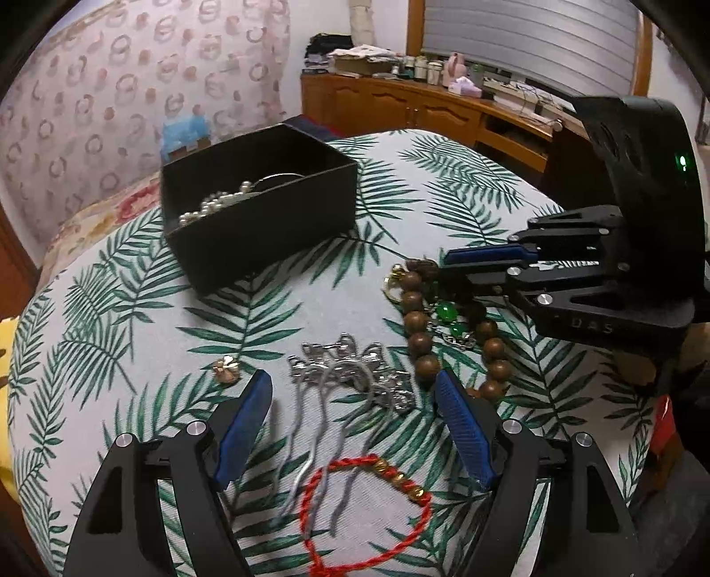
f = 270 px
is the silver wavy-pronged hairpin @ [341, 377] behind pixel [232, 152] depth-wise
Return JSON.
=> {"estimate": false}
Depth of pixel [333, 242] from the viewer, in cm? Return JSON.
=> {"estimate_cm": 19.7}
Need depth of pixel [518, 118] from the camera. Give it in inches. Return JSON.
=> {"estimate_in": 33.2}
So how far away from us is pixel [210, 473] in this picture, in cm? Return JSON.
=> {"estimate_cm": 5.6}
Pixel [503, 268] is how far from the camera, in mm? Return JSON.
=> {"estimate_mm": 134}
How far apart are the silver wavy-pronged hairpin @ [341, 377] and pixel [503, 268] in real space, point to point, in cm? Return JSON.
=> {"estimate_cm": 10.5}
